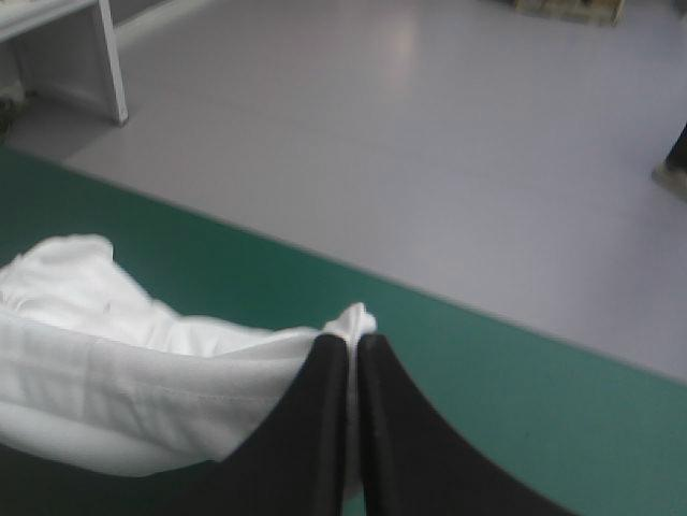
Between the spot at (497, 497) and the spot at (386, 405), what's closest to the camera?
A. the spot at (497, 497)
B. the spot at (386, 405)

A. the spot at (497, 497)

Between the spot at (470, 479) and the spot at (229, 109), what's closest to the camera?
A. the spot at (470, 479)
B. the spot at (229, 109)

A. the spot at (470, 479)

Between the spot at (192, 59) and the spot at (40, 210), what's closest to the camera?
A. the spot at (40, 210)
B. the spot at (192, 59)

A. the spot at (40, 210)

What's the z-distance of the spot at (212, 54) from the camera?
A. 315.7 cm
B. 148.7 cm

A. 315.7 cm

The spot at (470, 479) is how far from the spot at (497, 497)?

0.5 cm

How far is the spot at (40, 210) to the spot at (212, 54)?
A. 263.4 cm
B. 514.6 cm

A. 263.4 cm

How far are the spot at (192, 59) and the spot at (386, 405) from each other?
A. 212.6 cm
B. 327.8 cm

B. 327.8 cm

